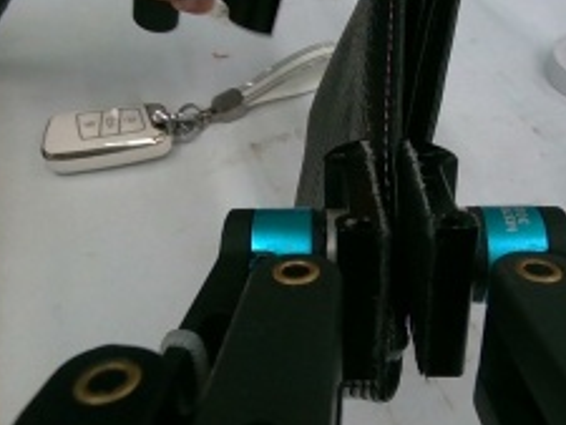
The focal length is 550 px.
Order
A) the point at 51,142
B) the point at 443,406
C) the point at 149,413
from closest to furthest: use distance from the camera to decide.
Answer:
the point at 149,413 → the point at 443,406 → the point at 51,142

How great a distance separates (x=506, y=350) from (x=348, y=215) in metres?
0.03

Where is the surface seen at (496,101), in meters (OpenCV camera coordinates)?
(0.130, -0.067, 0.321)

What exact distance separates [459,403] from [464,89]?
201mm

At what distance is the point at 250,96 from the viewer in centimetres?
32.5

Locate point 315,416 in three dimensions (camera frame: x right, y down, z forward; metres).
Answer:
(0.003, 0.020, 0.052)

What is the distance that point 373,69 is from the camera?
0.367 feet

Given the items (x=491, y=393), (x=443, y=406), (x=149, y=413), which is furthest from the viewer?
(x=443, y=406)

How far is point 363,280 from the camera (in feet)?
0.29

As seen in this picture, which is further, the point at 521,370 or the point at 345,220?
the point at 345,220

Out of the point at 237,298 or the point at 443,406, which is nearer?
the point at 237,298

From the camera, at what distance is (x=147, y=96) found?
34.7 centimetres

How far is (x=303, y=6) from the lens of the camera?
403 mm

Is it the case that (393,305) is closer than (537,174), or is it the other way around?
(393,305)

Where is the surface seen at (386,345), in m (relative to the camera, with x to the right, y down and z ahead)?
(0.018, 0.024, 0.095)

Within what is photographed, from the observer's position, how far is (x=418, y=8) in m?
0.12

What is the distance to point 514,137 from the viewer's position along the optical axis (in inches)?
11.83

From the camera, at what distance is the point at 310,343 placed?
0.06 m

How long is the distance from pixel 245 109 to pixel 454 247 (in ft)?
0.84

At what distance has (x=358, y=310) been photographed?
0.296ft

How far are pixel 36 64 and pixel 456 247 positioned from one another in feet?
1.19

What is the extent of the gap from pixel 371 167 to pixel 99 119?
244 millimetres

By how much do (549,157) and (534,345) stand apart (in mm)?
259
